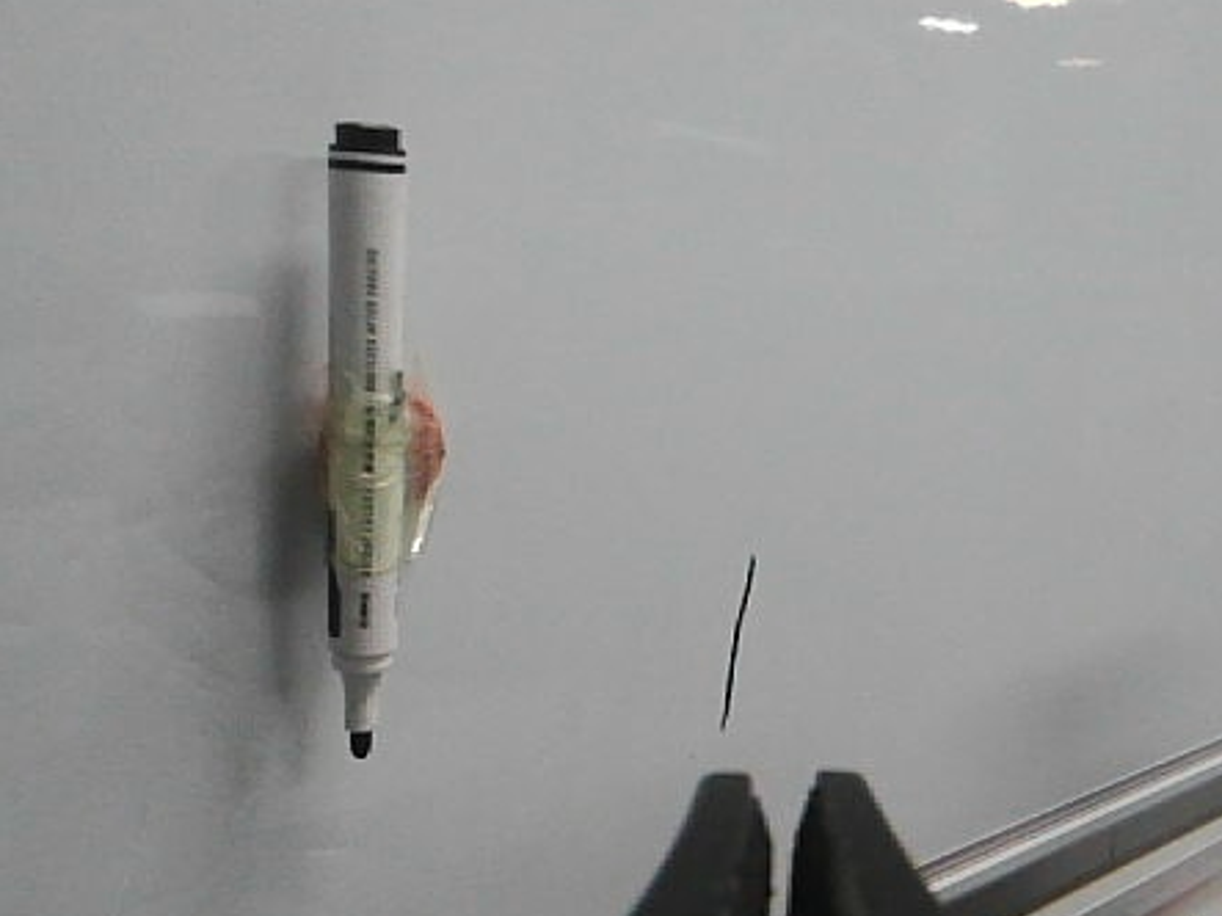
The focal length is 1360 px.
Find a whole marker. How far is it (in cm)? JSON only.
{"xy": [365, 166], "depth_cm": 27.6}
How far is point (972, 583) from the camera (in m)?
0.488
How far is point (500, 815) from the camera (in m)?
0.358
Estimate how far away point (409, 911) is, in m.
0.345
